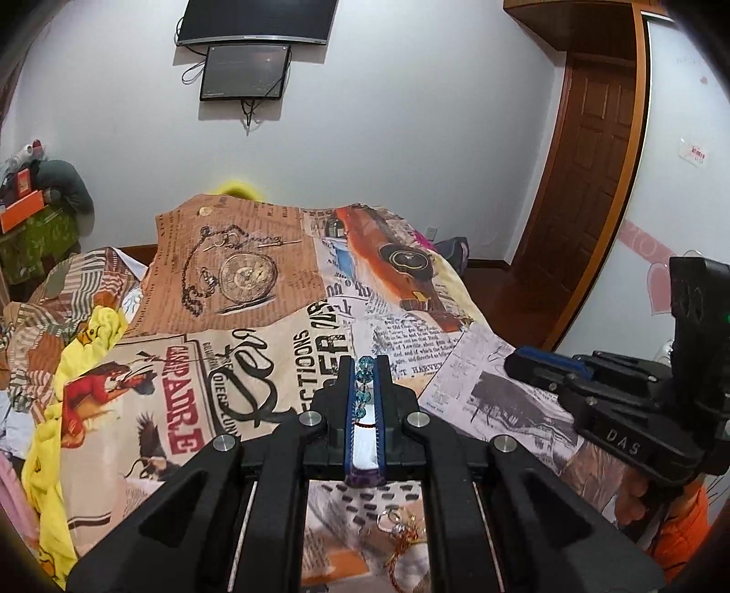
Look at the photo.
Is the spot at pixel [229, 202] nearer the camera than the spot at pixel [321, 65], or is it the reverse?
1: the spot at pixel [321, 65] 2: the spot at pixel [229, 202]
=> 2: the spot at pixel [229, 202]
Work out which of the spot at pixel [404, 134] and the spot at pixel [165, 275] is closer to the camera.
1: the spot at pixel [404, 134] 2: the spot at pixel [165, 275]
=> 2: the spot at pixel [165, 275]
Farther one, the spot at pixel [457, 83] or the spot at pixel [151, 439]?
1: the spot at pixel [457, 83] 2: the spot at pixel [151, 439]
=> 1: the spot at pixel [457, 83]
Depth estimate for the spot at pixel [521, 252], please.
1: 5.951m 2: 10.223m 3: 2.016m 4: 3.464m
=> 3: 2.016m
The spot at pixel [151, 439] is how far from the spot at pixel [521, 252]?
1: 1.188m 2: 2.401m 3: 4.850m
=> 2: 2.401m
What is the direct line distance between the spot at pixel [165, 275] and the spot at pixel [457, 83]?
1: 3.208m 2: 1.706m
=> 2: 1.706m
